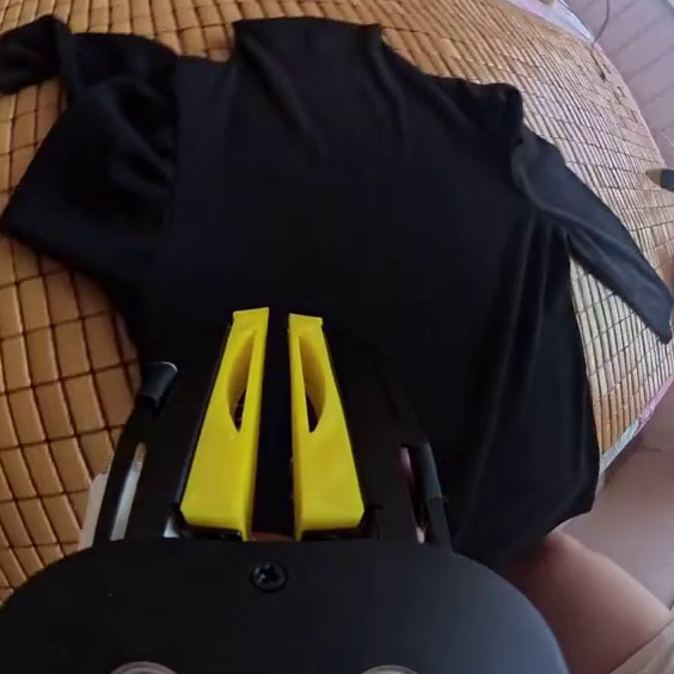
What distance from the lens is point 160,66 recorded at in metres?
0.20

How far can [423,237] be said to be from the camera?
0.28 meters

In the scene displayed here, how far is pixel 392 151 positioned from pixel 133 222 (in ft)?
0.74

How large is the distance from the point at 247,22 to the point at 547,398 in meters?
0.48

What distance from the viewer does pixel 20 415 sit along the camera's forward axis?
0.538ft

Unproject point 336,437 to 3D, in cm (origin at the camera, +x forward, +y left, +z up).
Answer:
(7.9, 0.0, -2.4)

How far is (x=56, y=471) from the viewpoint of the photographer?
0.17 metres

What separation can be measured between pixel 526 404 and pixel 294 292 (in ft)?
0.80

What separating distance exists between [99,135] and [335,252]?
0.644 feet

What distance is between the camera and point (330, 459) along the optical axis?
0.243 ft

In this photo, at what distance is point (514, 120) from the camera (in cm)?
30.4

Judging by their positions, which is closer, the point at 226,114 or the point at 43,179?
the point at 43,179

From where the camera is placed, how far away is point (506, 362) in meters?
0.29

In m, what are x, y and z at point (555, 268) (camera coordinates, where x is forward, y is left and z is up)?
(0.321, -0.237, 0.068)

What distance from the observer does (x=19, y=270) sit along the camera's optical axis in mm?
170

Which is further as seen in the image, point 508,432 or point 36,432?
point 508,432

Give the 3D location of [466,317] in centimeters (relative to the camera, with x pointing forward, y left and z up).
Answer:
(28.4, -11.3, 1.6)

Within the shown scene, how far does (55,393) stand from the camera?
17.5cm

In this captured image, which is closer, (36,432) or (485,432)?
(36,432)

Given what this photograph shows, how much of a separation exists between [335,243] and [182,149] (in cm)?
13.6

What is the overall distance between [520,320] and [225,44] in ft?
1.28
